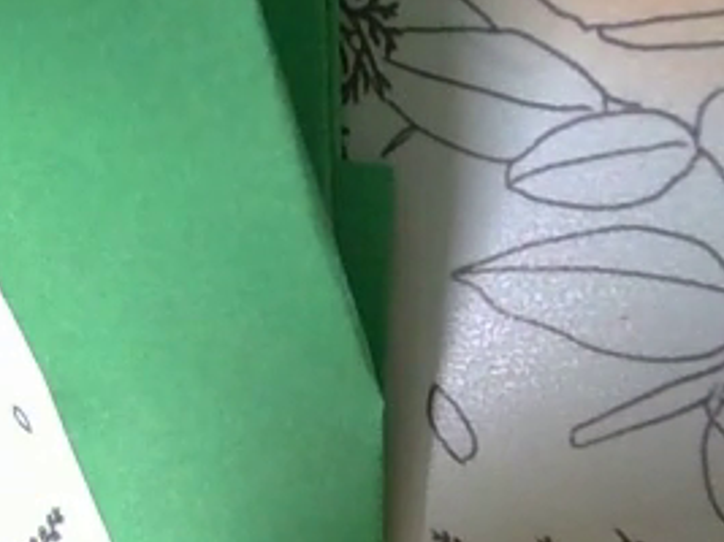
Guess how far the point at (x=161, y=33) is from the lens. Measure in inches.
2.9 inches
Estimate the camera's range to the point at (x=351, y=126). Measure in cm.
7.2 centimetres
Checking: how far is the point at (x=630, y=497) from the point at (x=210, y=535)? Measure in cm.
3.6 centimetres
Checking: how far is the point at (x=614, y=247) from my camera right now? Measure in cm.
6.4 centimetres
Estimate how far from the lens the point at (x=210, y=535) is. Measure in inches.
3.4 inches
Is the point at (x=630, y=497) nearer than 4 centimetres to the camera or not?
no
